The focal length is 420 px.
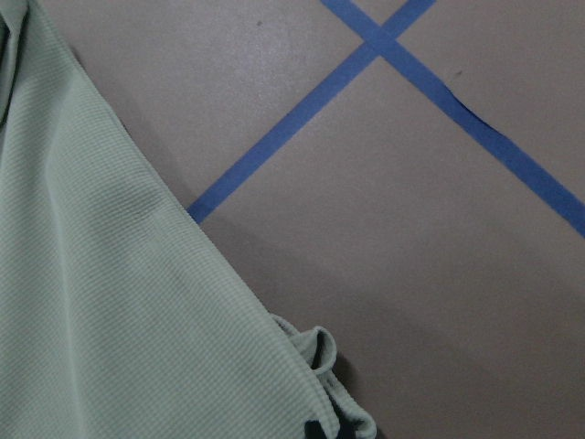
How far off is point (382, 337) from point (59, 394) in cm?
14.6

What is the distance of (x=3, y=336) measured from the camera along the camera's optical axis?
0.194 m

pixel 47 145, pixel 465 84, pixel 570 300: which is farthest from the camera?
pixel 47 145

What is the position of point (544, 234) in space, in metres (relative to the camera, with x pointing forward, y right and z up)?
(0.173, 0.103, -0.007)

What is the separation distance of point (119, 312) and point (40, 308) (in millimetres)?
46

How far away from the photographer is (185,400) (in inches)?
6.89

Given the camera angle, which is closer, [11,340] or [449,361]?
[449,361]

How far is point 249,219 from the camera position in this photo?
20.0 centimetres

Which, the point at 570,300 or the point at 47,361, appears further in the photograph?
the point at 47,361

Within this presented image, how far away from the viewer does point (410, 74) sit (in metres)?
0.195

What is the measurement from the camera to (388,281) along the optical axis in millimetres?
182

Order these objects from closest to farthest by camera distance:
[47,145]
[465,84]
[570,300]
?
[570,300] → [465,84] → [47,145]

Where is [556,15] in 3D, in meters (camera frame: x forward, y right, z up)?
(0.187, 0.117, 0.090)

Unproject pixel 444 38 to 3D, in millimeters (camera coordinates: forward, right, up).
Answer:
(195, 70, 83)

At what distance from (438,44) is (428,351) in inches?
5.41

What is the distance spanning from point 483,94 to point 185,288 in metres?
0.156

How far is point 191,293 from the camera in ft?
0.593

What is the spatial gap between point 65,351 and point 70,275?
0.036 meters

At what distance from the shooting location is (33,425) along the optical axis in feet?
0.624

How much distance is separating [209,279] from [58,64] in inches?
5.85

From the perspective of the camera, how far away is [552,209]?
0.174 meters

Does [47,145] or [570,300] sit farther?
[47,145]

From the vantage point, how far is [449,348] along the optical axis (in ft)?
0.568
